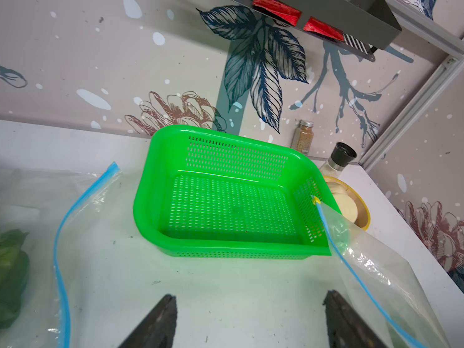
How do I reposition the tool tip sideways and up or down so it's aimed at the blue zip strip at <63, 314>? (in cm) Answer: left: 21.5 centimeters and down: 15.1 centimeters
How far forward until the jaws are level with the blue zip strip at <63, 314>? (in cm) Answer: 9.1 centimeters
